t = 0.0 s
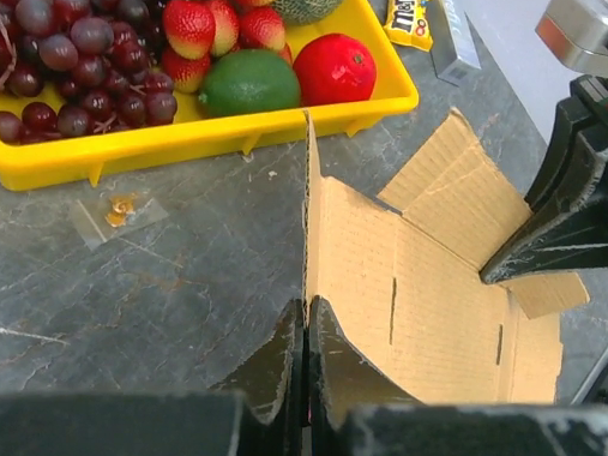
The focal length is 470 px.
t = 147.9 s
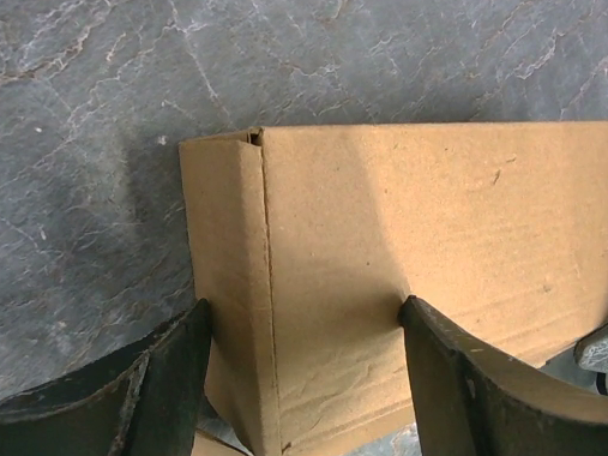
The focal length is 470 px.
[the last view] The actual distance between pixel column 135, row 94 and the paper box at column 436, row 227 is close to 10 centimeters.
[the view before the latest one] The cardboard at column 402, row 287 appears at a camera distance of 22 centimeters.
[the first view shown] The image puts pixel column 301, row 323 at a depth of 12 centimeters.
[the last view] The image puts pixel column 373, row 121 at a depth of 20 centimeters.
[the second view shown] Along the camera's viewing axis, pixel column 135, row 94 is 14 centimeters out.
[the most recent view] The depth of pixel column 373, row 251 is 14 centimeters.
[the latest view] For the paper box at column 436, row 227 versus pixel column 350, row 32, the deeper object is pixel column 350, row 32.
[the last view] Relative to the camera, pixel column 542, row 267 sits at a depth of 18 centimeters.
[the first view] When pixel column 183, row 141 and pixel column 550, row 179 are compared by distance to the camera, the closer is pixel column 550, row 179.
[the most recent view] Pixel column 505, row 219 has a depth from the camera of 17 centimeters.
